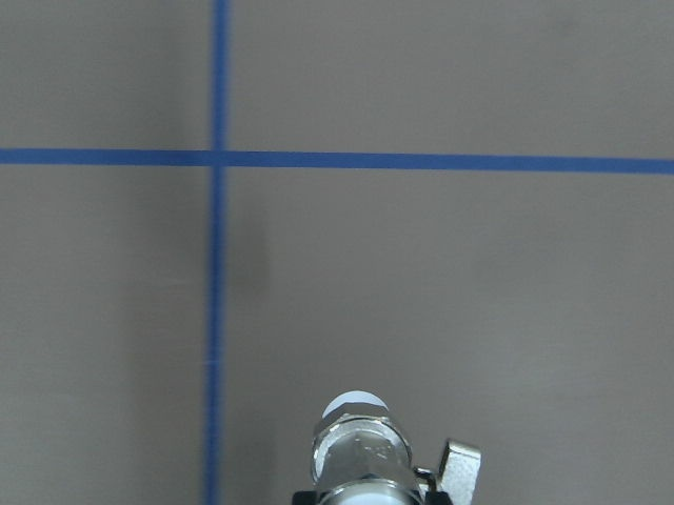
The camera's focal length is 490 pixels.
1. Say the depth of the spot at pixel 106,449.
34.1 cm
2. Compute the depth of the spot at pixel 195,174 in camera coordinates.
31.8 cm
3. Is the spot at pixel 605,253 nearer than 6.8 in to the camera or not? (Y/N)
N
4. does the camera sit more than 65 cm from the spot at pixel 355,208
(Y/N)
N
